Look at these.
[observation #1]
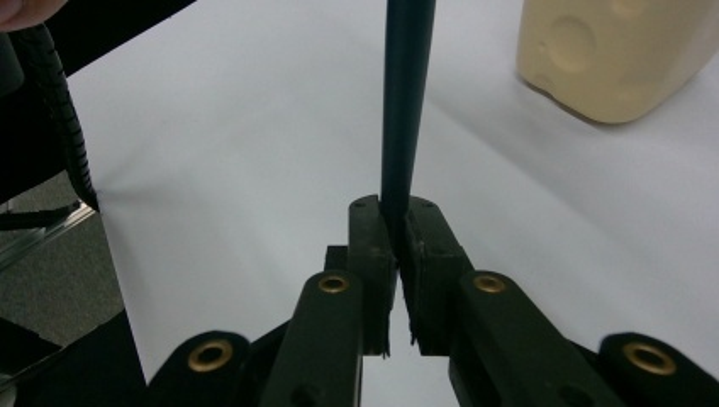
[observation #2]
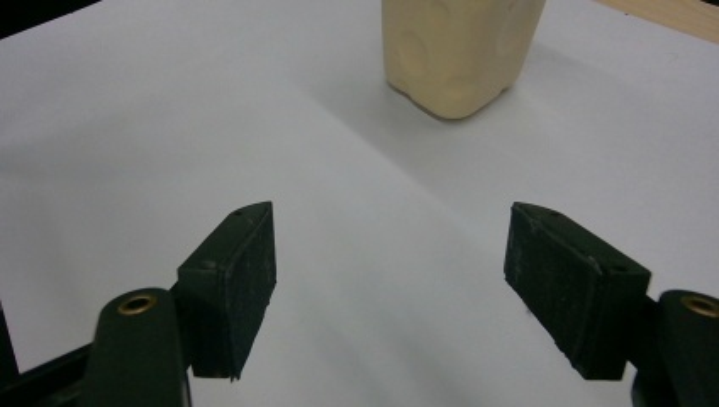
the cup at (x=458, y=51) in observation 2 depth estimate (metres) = 0.21
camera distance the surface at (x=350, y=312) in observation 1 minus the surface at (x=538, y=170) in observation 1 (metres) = -0.14
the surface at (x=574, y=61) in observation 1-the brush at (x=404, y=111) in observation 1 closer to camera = brush at (x=404, y=111) in observation 1
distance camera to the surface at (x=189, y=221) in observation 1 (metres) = 0.25
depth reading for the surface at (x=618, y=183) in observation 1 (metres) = 0.19
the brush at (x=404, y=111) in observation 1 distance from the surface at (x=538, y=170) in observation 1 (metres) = 0.16
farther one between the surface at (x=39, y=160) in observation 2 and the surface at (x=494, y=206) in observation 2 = surface at (x=39, y=160) in observation 2
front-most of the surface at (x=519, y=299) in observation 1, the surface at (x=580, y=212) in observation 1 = surface at (x=519, y=299) in observation 1
